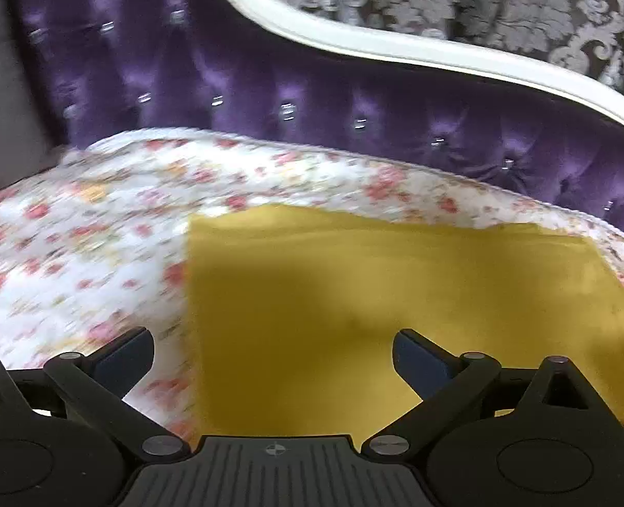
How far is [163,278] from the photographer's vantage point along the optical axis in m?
0.263

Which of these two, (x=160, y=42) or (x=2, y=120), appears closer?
(x=2, y=120)

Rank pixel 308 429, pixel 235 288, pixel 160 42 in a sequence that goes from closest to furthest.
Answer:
pixel 308 429, pixel 235 288, pixel 160 42

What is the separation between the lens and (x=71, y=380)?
0.075m

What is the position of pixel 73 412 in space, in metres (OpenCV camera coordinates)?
(-0.052, 0.037, 0.069)

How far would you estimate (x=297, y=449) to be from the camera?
63mm

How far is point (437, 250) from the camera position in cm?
32.0

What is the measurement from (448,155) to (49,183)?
0.456 meters

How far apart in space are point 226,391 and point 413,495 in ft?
0.514

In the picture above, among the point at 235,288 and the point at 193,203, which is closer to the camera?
the point at 235,288

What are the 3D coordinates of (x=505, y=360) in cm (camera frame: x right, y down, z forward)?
(13.6, 7.4, 23.6)

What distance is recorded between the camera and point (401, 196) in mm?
404

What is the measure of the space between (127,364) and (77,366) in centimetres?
2.4

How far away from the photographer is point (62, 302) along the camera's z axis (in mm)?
223

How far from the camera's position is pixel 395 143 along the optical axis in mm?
458

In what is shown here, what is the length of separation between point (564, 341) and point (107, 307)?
0.346 m

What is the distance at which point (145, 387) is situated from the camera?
19.1cm

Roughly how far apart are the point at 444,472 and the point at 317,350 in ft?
0.556

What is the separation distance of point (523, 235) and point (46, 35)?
633 mm

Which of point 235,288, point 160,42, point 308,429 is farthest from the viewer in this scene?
point 160,42

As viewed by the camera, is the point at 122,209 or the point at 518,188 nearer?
the point at 122,209

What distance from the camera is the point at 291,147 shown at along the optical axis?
1.407ft

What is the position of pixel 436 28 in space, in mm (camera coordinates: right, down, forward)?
(170, -290, 422)
